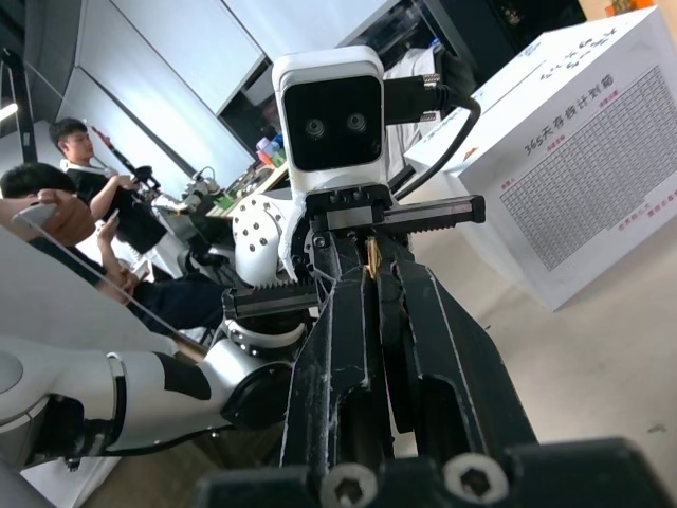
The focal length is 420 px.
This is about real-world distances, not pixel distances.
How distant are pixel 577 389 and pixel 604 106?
0.189 m

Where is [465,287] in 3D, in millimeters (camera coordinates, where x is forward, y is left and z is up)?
(425, -135, -34)

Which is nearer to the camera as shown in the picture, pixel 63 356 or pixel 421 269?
pixel 421 269

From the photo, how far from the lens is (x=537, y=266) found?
0.314 m

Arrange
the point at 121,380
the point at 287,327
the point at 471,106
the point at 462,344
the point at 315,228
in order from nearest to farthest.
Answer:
the point at 462,344
the point at 315,228
the point at 471,106
the point at 121,380
the point at 287,327

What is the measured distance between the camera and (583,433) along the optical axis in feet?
0.826

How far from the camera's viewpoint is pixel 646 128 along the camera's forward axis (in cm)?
28.2

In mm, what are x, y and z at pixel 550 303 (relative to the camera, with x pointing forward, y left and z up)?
(324, -169, -39)

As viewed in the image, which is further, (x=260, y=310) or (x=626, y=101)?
(x=626, y=101)

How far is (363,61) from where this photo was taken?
0.169 metres

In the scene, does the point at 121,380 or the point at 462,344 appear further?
the point at 121,380

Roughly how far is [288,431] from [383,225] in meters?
0.131

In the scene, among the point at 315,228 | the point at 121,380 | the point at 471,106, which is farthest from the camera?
the point at 121,380

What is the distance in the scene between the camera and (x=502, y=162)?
0.287m

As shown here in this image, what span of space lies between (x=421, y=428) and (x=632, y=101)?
0.308m

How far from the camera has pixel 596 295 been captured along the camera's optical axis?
1.062 ft

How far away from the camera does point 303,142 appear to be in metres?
0.183

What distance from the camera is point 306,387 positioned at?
0.211 ft

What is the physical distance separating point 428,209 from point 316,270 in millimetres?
61

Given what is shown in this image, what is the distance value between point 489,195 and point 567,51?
0.124 meters

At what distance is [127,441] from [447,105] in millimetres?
298

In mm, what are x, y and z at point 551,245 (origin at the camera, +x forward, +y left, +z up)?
(309, -162, 6)

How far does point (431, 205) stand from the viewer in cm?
19.1
